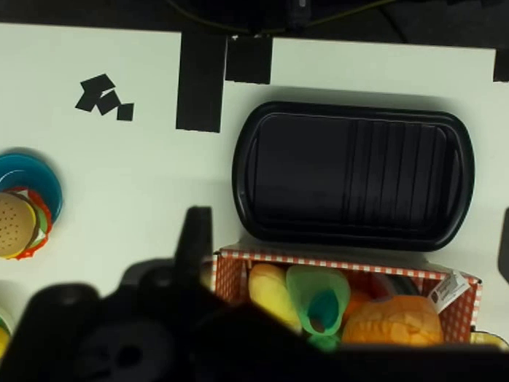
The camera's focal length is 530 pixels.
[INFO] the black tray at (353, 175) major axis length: 0.26 m
